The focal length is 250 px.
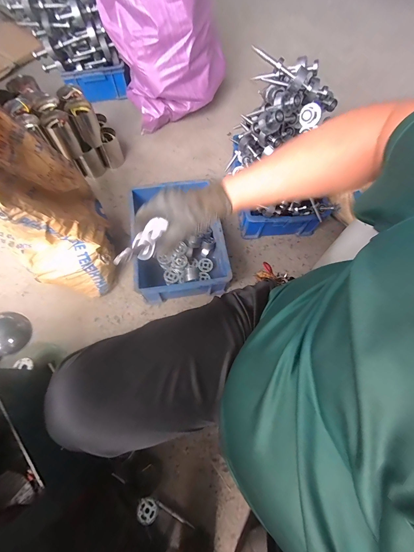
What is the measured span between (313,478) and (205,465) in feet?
1.93

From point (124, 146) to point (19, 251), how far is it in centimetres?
66.4

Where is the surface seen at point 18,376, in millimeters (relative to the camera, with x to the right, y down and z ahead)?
(-452, 242, 606)

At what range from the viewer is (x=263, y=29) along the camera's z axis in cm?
158.1

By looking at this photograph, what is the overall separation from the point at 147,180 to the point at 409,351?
3.477 ft

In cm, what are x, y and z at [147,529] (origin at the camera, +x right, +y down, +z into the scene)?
(-15.2, 64.3, 64.7)

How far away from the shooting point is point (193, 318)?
483 mm

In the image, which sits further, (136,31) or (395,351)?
(136,31)

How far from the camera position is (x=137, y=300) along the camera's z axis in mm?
865

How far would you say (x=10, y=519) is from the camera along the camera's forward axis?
38.5cm

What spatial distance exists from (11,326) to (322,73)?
194.2 cm

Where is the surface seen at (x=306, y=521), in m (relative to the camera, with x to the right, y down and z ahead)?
(0.092, 0.228, 0.236)

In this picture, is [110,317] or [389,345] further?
[110,317]

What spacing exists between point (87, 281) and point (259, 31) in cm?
192.2

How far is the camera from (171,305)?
0.87 metres

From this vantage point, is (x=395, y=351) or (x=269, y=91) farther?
(x=269, y=91)

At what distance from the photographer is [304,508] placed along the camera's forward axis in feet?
0.78

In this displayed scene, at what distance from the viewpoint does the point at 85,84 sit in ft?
3.79

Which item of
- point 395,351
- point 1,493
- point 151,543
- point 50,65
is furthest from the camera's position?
point 50,65

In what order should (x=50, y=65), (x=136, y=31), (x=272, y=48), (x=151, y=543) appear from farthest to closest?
(x=272, y=48) > (x=50, y=65) > (x=136, y=31) > (x=151, y=543)

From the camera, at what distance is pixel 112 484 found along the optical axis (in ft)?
2.11

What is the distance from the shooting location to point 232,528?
0.66 metres

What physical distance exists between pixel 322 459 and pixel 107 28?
141.4 cm
